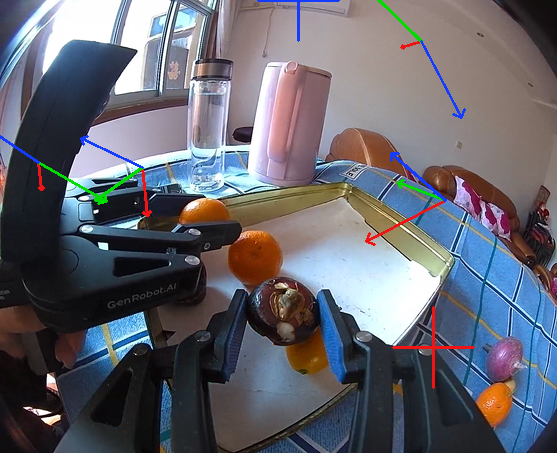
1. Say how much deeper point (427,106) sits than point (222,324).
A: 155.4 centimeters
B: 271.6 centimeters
A
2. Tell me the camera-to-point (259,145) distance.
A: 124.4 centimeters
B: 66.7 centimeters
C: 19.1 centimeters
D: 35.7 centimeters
D
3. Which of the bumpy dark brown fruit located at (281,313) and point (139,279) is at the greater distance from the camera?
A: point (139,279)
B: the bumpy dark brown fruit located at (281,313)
B
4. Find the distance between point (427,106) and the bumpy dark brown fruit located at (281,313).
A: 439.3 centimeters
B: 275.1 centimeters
B
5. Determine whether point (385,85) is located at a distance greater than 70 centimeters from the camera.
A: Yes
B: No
A
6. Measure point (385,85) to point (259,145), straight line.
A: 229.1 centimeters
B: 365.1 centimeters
A
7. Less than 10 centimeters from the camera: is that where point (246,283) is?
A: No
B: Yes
A
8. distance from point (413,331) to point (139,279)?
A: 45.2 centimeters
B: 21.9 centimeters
B
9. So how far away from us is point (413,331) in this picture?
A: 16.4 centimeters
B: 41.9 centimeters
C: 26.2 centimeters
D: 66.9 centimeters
A
